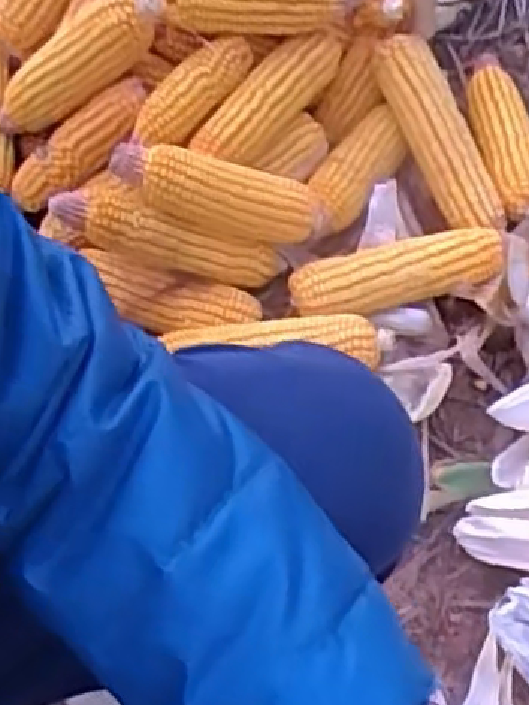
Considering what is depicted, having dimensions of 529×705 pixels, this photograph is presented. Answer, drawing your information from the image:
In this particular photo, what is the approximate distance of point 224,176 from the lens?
828 mm

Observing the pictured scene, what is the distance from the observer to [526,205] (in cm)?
91.9

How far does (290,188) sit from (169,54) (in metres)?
0.184

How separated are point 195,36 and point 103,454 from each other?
2.213 ft

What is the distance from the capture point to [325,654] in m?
0.303

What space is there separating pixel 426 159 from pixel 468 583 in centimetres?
41.6

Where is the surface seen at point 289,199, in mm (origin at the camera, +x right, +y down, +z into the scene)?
(23, -131, 852)

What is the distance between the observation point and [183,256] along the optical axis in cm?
86.9

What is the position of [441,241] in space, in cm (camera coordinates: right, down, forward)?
(16.0, -9.8, 86.6)

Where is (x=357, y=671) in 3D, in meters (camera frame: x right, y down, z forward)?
(0.031, 0.107, 0.307)

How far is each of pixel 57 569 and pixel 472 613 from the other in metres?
0.513

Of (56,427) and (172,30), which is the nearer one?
(56,427)

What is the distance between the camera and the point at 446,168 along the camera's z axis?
92.9 centimetres

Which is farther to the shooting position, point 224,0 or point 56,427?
point 224,0

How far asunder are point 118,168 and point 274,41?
8.25 inches

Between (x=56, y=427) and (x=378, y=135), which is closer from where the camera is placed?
(x=56, y=427)

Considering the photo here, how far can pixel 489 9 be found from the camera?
3.538ft

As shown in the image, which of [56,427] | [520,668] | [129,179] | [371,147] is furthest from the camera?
[371,147]

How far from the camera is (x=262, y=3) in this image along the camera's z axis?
91.2 centimetres

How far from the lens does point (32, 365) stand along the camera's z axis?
30.7 centimetres

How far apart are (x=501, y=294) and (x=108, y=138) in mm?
391

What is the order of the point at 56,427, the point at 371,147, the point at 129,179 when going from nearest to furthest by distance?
the point at 56,427 < the point at 129,179 < the point at 371,147

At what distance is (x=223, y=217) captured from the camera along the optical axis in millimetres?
847
